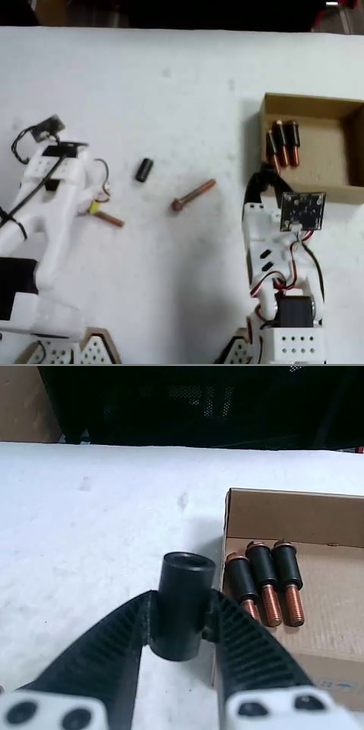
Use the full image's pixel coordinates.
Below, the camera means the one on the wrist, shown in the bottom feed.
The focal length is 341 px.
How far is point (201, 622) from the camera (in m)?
0.14
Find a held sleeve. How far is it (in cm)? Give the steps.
Pixel: (186, 574)
Edges: (166, 658), (194, 554)
Apparent size = √((194 − 166)² + (658 − 554)²) = 108 px
True size ≈ 4.2 cm
Depth = focal length × true size ÷ apparent size = 341 × 4.2 ÷ 108 = 13.3 cm
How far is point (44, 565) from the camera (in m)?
0.28
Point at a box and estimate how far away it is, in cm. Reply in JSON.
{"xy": [321, 514], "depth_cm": 27.8}
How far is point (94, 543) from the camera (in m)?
0.30
